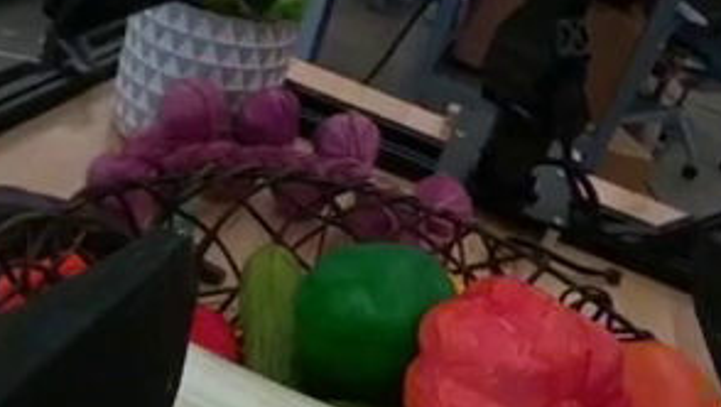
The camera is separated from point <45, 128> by 609 mm.
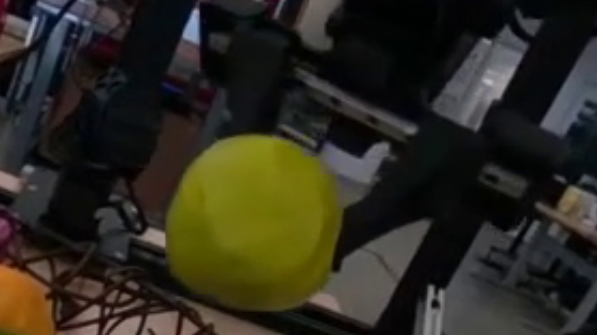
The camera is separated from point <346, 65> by 350 mm.
